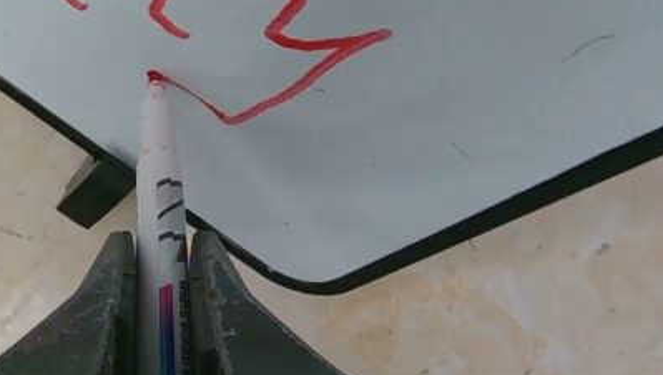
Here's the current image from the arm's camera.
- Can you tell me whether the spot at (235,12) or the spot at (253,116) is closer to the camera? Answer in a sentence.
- That's the spot at (235,12).
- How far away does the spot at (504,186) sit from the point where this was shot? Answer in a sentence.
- I'd say 6.9 in.
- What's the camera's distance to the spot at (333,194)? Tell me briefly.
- Maybe 7.7 in.
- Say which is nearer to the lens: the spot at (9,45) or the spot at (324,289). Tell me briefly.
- The spot at (9,45), it seems.
